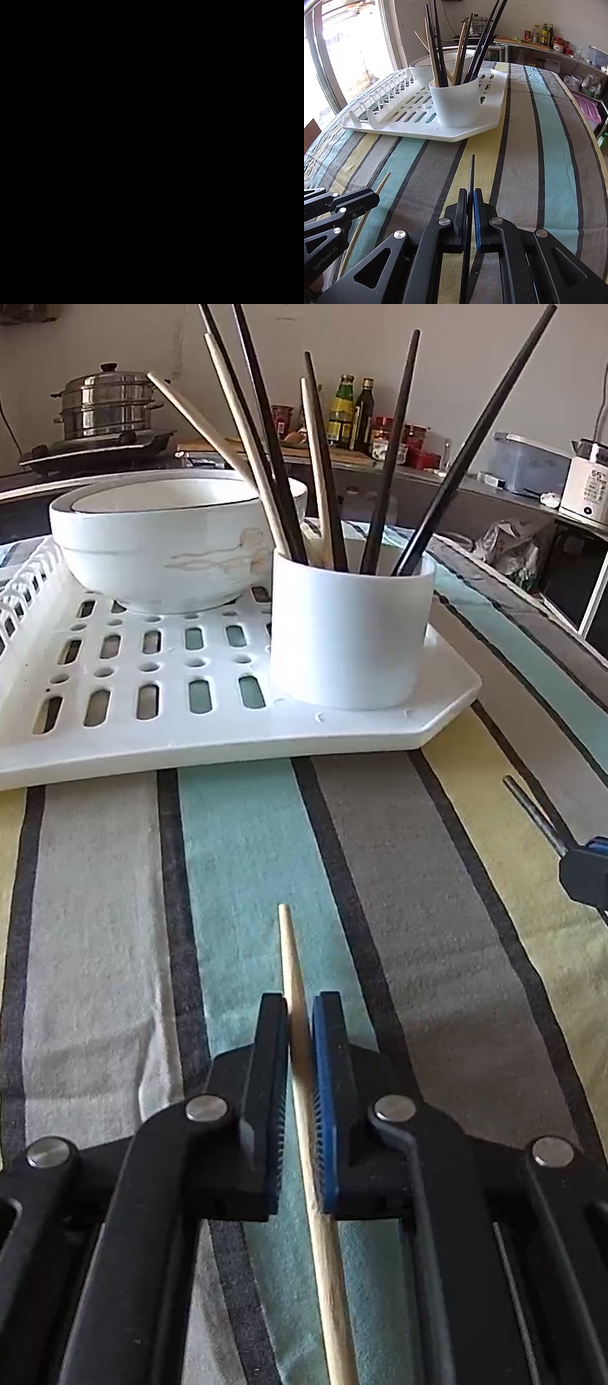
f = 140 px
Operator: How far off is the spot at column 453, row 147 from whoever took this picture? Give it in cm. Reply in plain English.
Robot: The estimated depth of the spot at column 453, row 147 from the camera is 18.6 cm.
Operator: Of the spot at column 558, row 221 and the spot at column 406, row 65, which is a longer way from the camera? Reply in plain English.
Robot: For the spot at column 558, row 221 versus the spot at column 406, row 65, the deeper object is the spot at column 406, row 65.
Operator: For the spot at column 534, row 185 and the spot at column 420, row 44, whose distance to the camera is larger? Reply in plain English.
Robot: Ranking the spot at column 534, row 185 and the spot at column 420, row 44 by depth, the farther comes out as the spot at column 420, row 44.
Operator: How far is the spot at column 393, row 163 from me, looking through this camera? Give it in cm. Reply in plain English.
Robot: The spot at column 393, row 163 is at a depth of 18.2 cm.
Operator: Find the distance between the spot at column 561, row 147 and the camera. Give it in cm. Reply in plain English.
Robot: The spot at column 561, row 147 sits 15.9 cm from the camera.
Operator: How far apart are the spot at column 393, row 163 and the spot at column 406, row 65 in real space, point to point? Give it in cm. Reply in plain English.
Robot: Going straight from the spot at column 393, row 163 to the spot at column 406, row 65 covers 119.9 cm.
